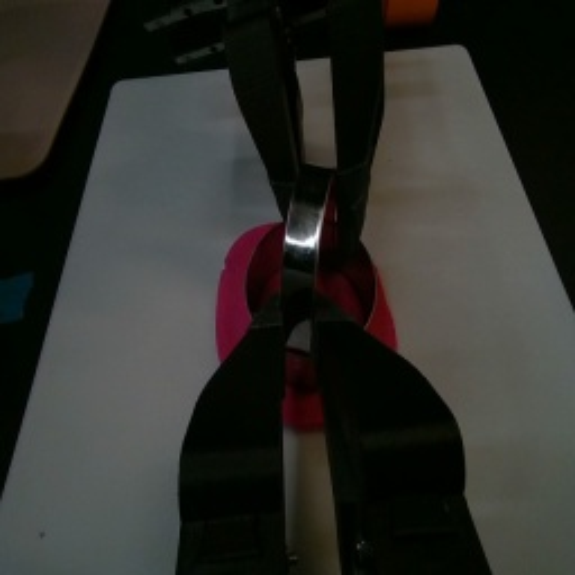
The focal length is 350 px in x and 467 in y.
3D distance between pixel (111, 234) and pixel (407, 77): 20.7 cm.
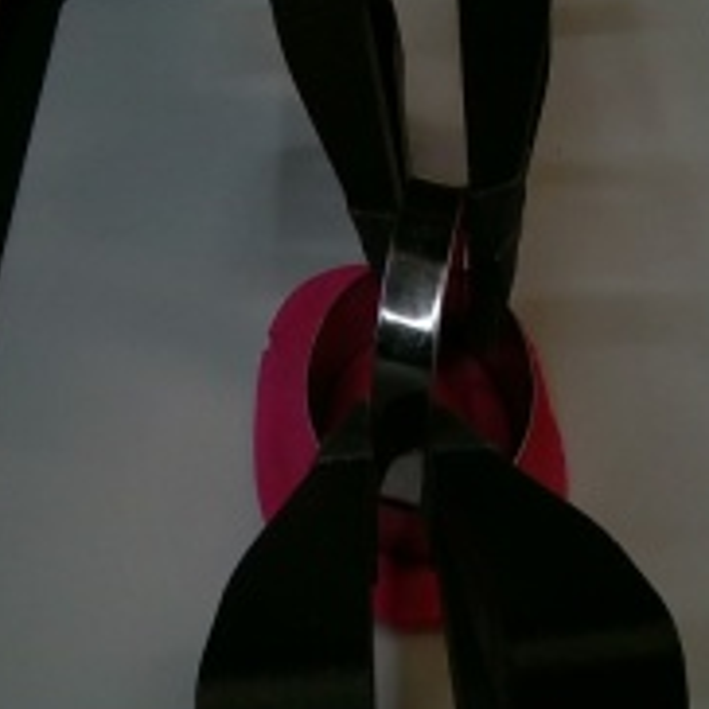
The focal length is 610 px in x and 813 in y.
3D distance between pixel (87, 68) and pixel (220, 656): 21.8 cm.
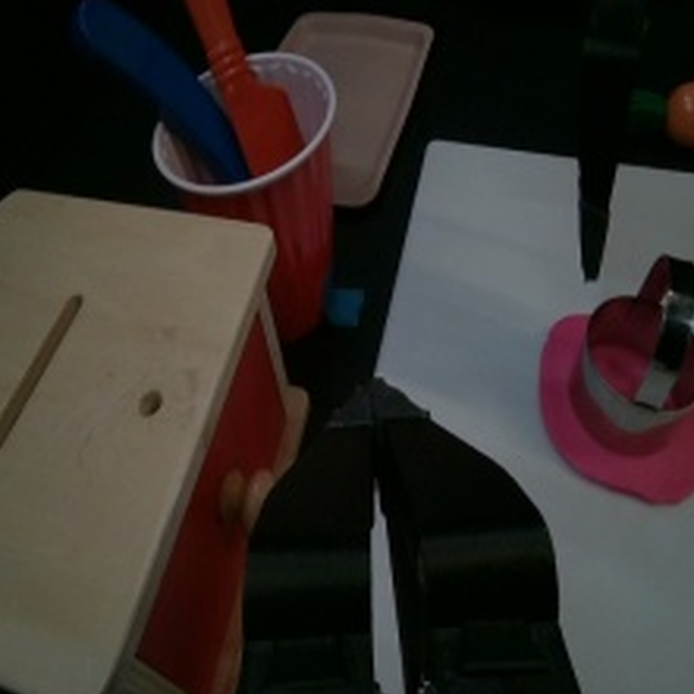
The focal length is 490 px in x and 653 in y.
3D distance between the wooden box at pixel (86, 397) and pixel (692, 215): 36.8 cm.
